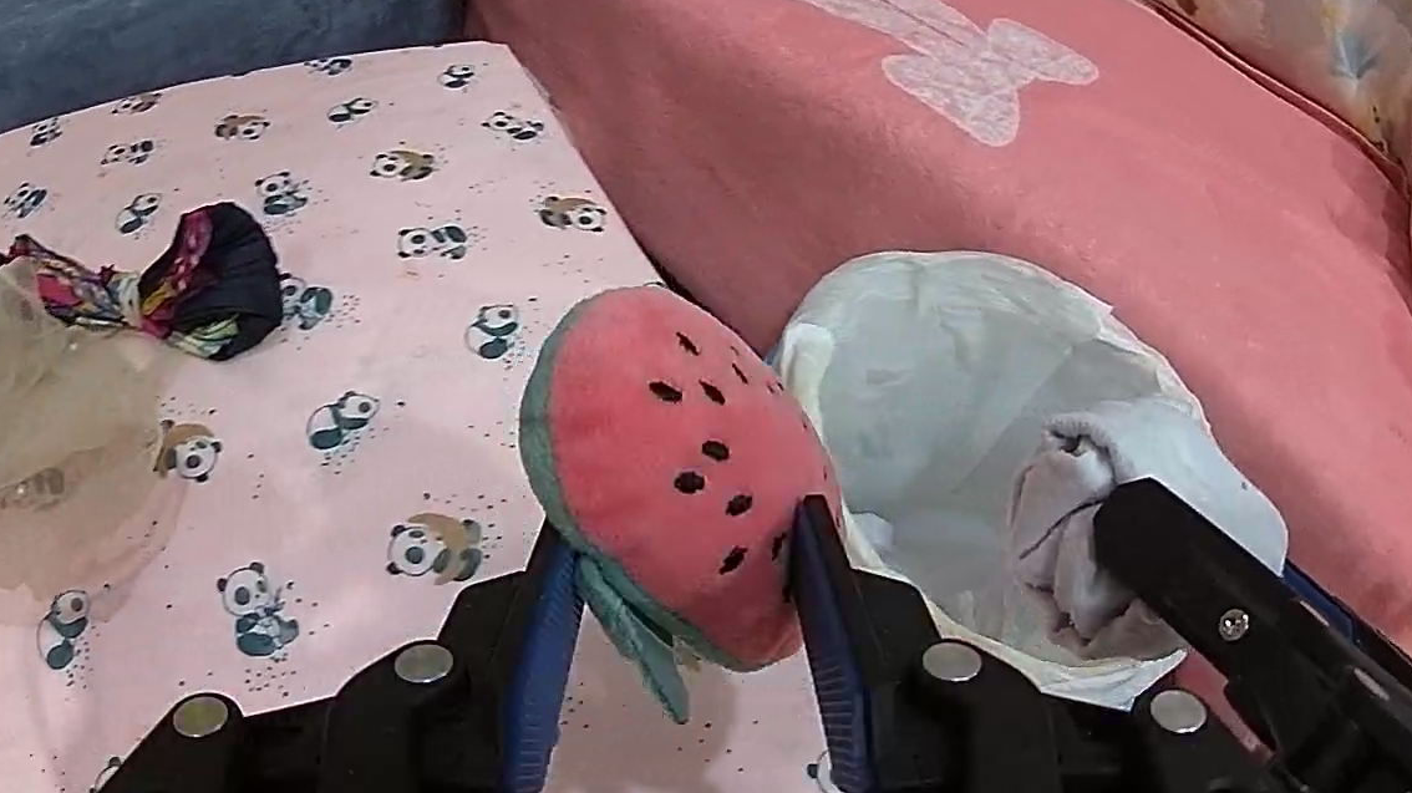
### How much length does the pink watermelon plush have?
6.5 centimeters

### Can you measure the pink watermelon plush at (671, 456) to the pink blanket at (796, 62)?
43.8 centimeters

